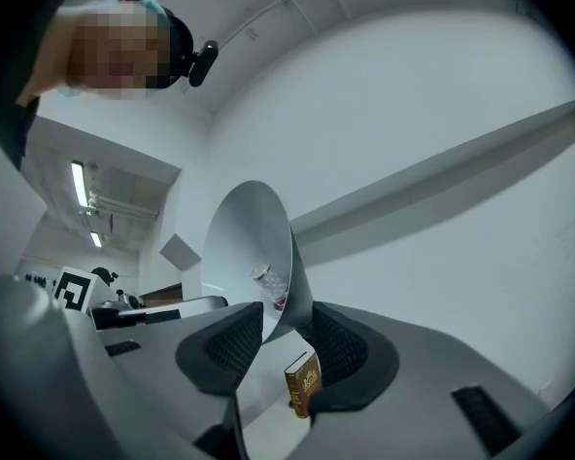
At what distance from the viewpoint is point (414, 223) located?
404 mm

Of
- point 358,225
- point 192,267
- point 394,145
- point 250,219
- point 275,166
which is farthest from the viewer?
point 192,267

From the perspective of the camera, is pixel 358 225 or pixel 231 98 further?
pixel 231 98

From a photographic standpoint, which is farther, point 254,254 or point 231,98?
point 231,98

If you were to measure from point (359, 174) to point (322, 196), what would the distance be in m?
0.127

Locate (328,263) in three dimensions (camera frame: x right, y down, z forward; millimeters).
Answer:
(160, 129, 552)

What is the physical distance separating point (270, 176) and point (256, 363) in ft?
3.126

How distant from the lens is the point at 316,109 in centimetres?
52.2

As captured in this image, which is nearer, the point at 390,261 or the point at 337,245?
the point at 390,261

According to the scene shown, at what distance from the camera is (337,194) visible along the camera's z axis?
16.18 inches

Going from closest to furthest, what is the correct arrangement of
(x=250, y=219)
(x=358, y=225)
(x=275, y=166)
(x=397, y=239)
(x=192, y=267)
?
(x=250, y=219) → (x=397, y=239) → (x=358, y=225) → (x=275, y=166) → (x=192, y=267)

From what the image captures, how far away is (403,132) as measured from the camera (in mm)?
320

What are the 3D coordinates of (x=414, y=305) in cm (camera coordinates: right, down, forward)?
(40.7, 24.5, 35.2)

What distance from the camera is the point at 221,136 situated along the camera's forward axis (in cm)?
101.1

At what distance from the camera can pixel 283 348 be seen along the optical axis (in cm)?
57.3

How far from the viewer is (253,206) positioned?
162 millimetres

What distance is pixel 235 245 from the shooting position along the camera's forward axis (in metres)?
0.180

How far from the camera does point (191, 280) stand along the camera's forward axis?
0.783 meters

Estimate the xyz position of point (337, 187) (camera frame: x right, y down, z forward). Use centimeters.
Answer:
(14.9, -12.8, 41.5)

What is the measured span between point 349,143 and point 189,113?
62.11 inches

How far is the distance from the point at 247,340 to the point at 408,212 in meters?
0.574

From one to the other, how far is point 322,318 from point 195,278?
0.895 metres

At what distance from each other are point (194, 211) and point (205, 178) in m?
0.296
